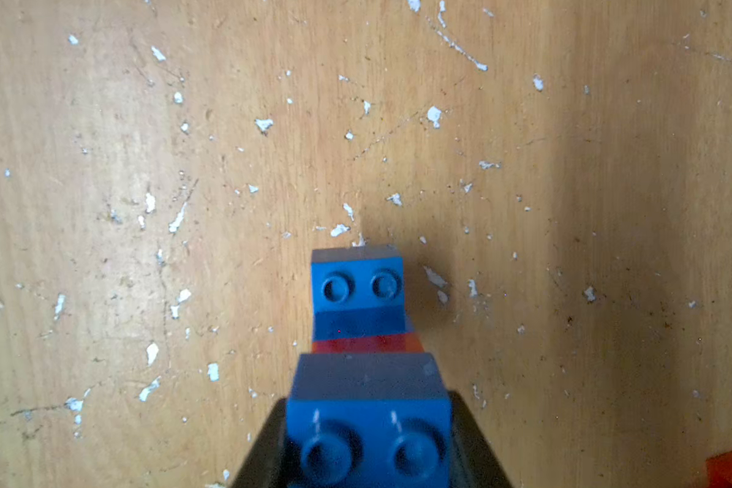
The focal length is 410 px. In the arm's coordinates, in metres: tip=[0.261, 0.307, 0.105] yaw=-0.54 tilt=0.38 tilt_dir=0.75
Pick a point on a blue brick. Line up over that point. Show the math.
Blue brick: at (356, 277)
Going straight down, the gripper lands at: (356, 419)
Offset right in the image ≈ 0.005 m
Offset up in the image ≈ 0.019 m
Image right, in the arm's axes = (cos(yaw), sin(yaw)) = (cos(-0.54), sin(-0.54)) = (0.858, -0.514)
Image up, in the arm's axes = (-sin(yaw), cos(yaw)) = (0.514, 0.858)
Move = offset right · image right + offset up · image up = 0.005 · (0.858, -0.514) + 0.019 · (0.514, 0.858) = (0.014, 0.014) m
Goal = tip + move = (0.261, 0.307) + (0.014, 0.014) = (0.275, 0.321) m
Length of the move = √(0.014² + 0.014²) = 0.01980 m
Lined up before the move (within 0.02 m)? 0.01980 < 0.02, so yes
